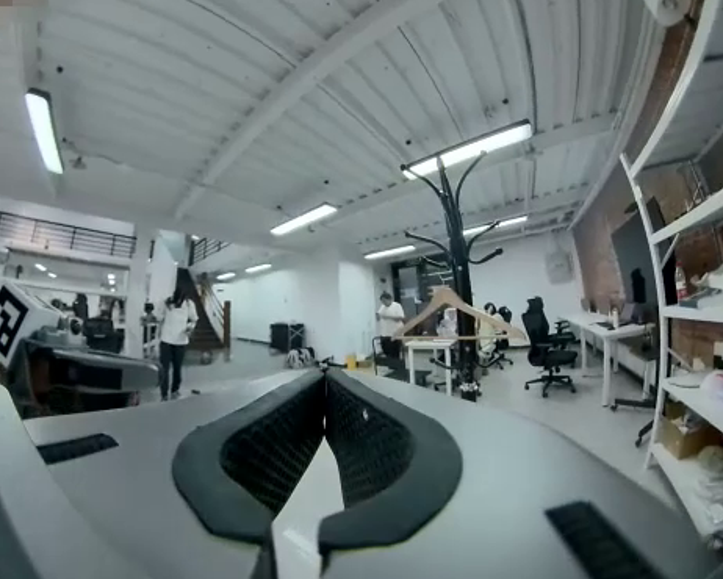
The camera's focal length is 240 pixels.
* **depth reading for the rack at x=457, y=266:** 0.73 m
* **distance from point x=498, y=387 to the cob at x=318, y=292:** cob not found
